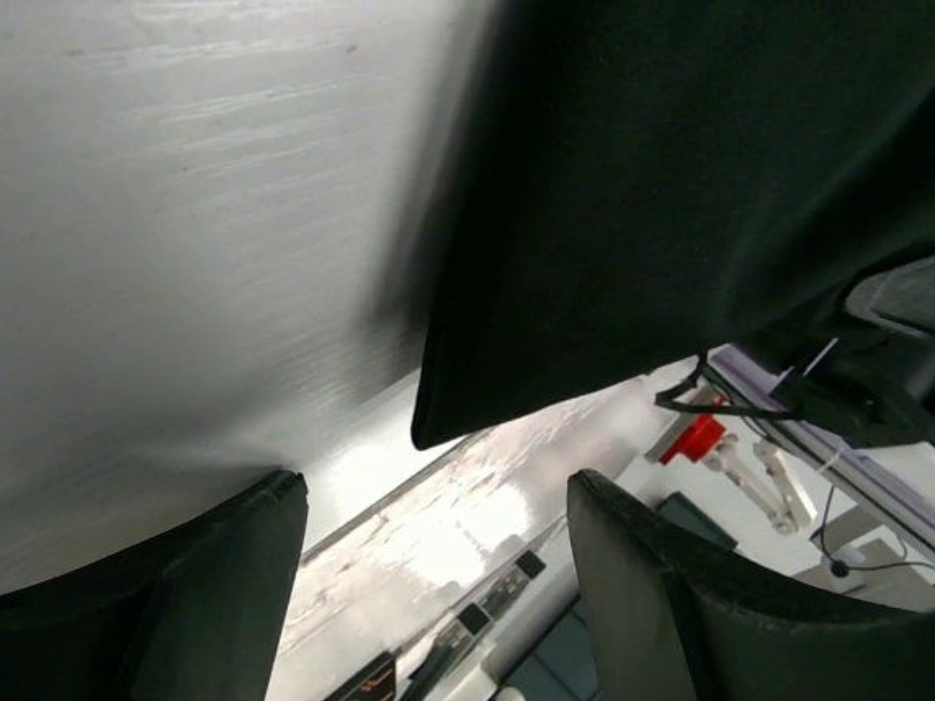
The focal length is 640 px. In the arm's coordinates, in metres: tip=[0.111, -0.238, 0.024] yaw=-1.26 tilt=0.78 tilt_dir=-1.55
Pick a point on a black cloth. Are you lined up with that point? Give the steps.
Black cloth: at (682, 175)
Going straight down, the gripper lands at: (368, 411)
Error right in the image ~ 0.068 m
Error up in the image ~ 0.048 m
Image right, in the arm's axes = (cos(yaw), sin(yaw)) = (cos(-1.26), sin(-1.26)) = (0.306, -0.952)
Image up, in the arm's axes = (-sin(yaw), cos(yaw)) = (0.952, 0.306)
Move = error right * image right + error up * image up = 0.068 * (0.306, -0.952) + 0.048 * (0.952, 0.306) = (0.067, -0.050) m
Goal = tip + move = (0.111, -0.238) + (0.067, -0.050) = (0.178, -0.288) m
Distance to move = sqrt(0.067**2 + (-0.050)**2) = 0.084 m
Lined up (within 0.02 m)? 0.084 >= 0.02, so no
